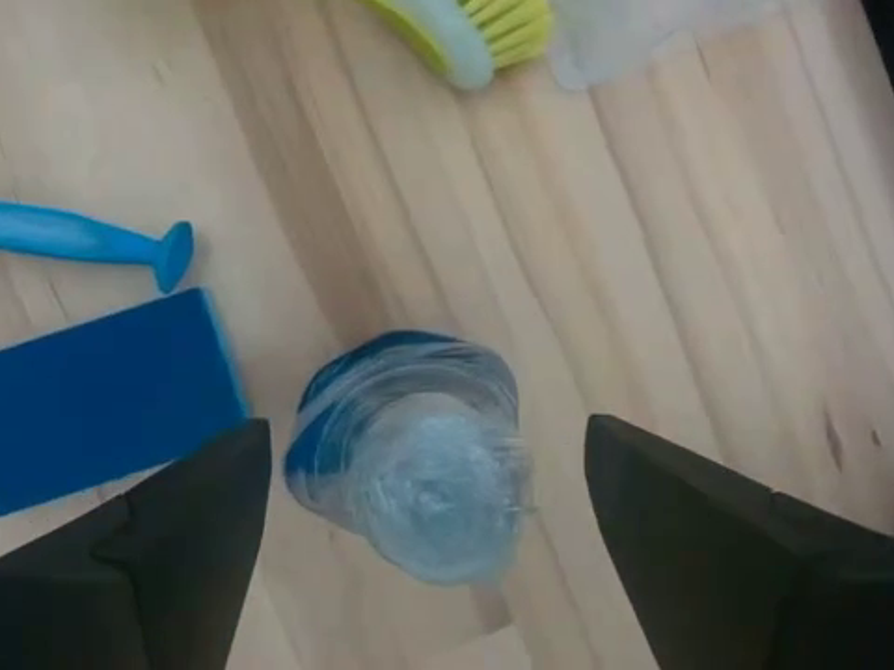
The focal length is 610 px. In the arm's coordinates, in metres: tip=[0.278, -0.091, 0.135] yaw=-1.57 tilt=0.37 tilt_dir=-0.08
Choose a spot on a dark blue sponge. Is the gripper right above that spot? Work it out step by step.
Dark blue sponge: at (92, 402)
Where the gripper would land: (432, 440)
Offset right in the image ≈ -0.118 m
Offset up in the image ≈ -0.007 m (measured parallel to the ground, though from here the point appears above the landing spot)
Image right, in the arm's axes = (cos(yaw), sin(yaw)) = (cos(-1.57), sin(-1.57)) = (0.001, -1.000)
Image up, in the arm's axes = (-sin(yaw), cos(yaw)) = (1.000, 0.001)
Move = offset right × image right + offset up × image up = -0.118 × (0.001, -1.000) + (-0.007) × (1.000, 0.001) = (-0.007, 0.118) m
Goal = tip + move = (0.278, -0.091) + (-0.007, 0.118) = (0.271, 0.027) m
Distance to move = √((-0.007)² + 0.118²) = 0.118 m
Lined up (within 0.02 m)? 0.118 ≥ 0.02, so no
